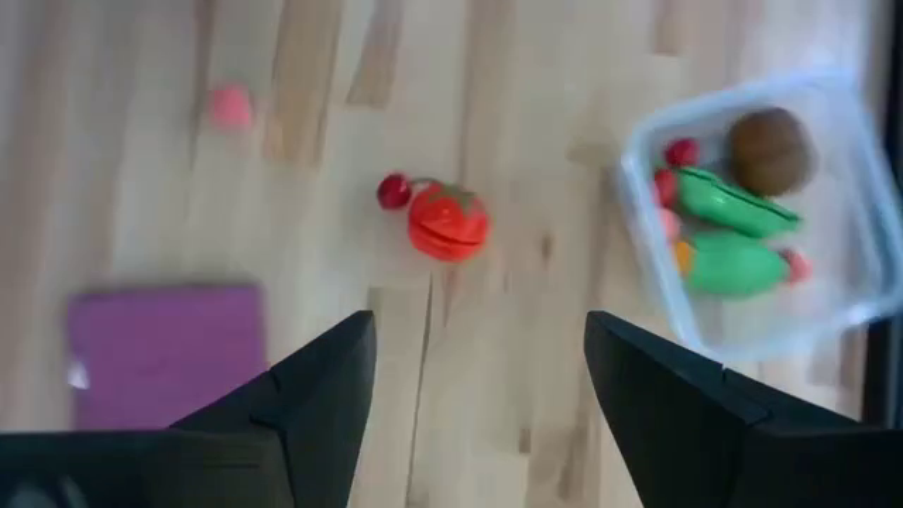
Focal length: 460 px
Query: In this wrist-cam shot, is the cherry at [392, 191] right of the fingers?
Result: no
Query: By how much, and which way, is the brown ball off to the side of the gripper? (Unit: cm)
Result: 21.7 cm right
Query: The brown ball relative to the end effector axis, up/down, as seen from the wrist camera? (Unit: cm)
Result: 1.9 cm up
